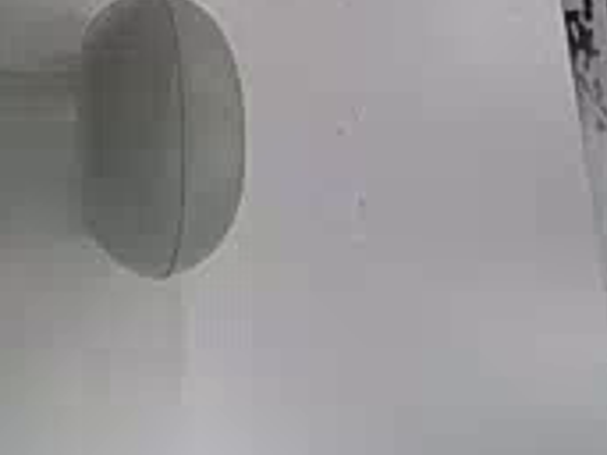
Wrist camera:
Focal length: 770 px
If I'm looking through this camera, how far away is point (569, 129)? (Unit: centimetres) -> ~46.6 cm.
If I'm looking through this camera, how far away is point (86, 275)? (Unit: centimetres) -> ~22.2 cm.
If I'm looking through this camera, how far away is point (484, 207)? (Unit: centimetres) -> ~38.6 cm.
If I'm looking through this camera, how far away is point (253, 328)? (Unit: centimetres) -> ~26.8 cm.
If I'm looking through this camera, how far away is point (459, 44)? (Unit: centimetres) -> ~38.5 cm.
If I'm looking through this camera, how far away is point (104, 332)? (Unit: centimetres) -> ~22.6 cm.
